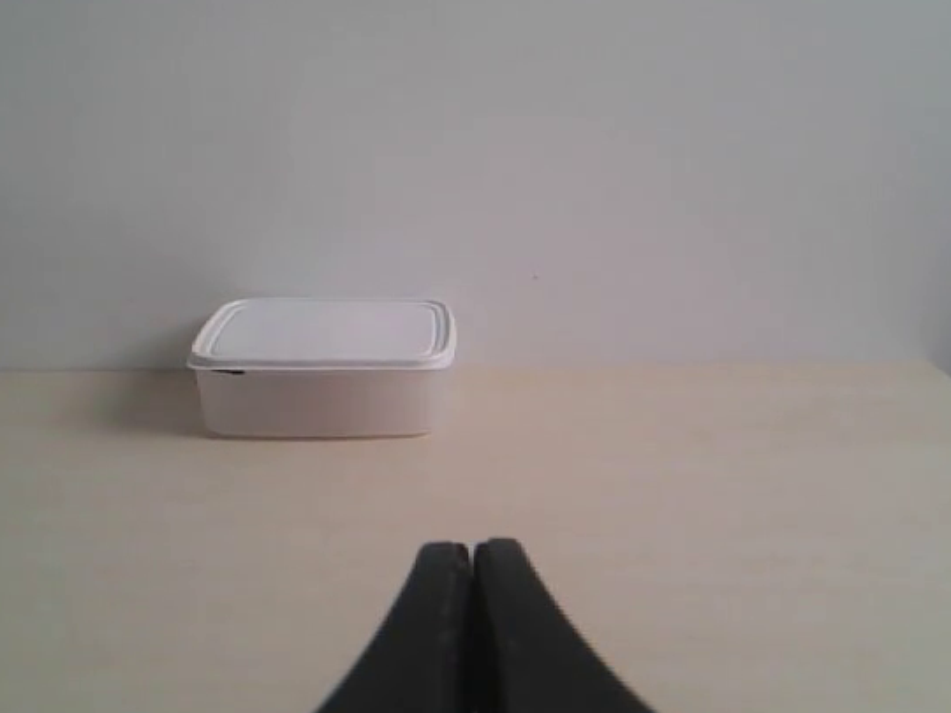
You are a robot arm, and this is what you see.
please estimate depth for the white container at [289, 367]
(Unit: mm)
Around 591 millimeters.
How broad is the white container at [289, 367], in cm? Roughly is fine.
18 centimeters or so.
